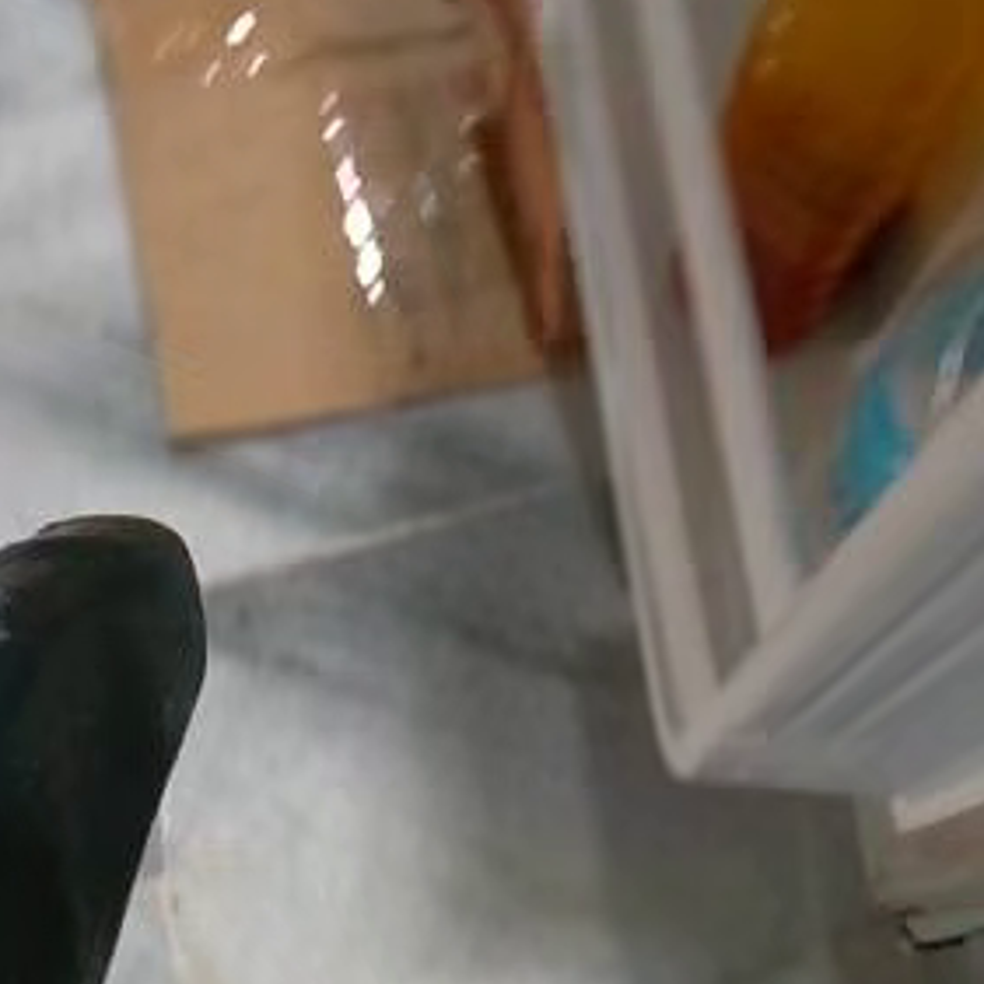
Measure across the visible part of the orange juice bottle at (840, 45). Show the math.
Real size ≈ 5.5 cm
Opposite edges: (764, 2), (958, 113)
Size in pixels = √((958 − 764)² + (113 − 2)²) = 224 px
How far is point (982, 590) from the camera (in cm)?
25.3
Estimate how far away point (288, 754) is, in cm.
69.7
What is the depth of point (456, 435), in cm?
77.0
